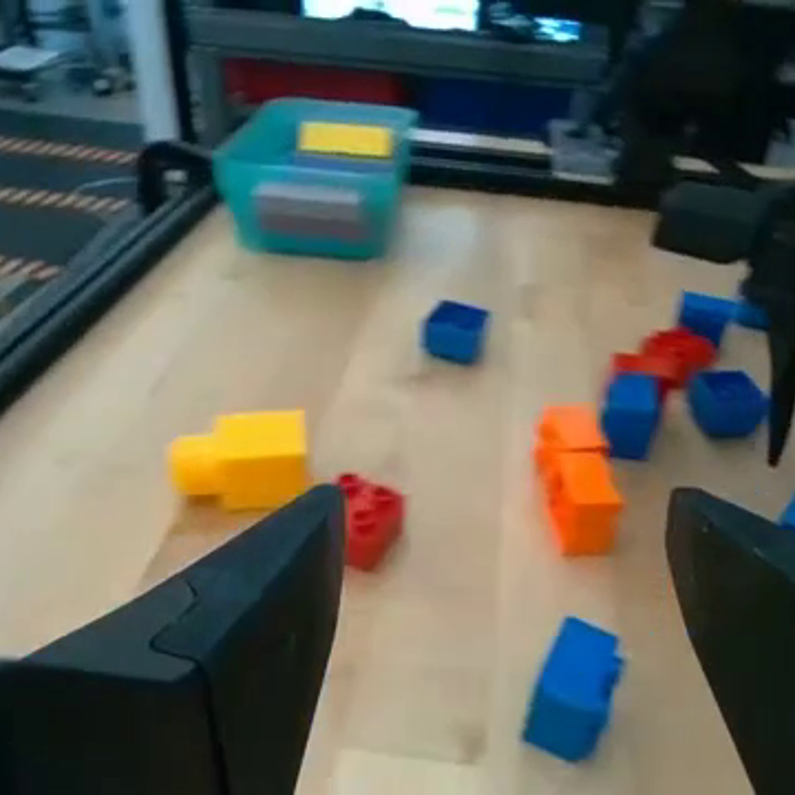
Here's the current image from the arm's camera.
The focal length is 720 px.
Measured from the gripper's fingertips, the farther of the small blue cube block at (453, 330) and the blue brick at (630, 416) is the small blue cube block.
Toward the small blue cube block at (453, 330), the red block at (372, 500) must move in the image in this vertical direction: up.
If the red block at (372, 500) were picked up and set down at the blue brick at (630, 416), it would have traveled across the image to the right.
